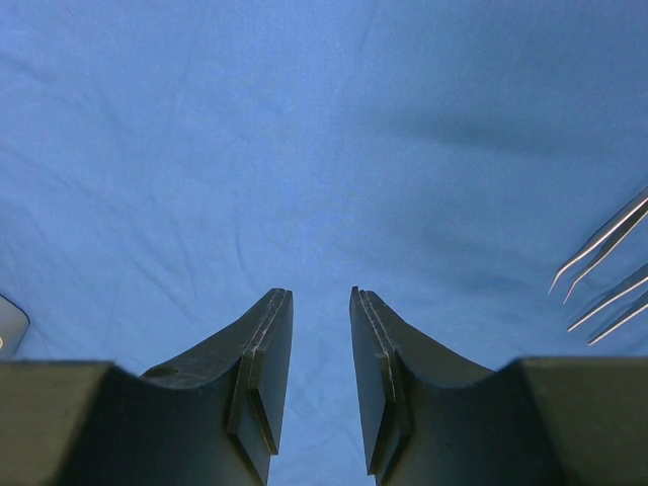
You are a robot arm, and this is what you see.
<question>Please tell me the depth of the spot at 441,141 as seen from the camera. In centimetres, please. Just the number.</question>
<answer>22.3</answer>
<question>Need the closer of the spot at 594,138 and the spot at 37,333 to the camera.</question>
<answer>spot at 594,138</answer>
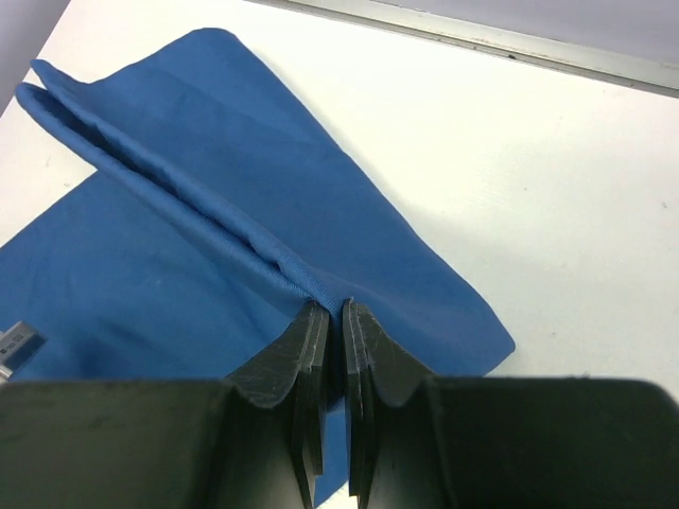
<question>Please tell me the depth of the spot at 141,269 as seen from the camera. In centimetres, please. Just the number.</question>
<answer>37.5</answer>
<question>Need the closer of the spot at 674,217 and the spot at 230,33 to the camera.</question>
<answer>spot at 674,217</answer>
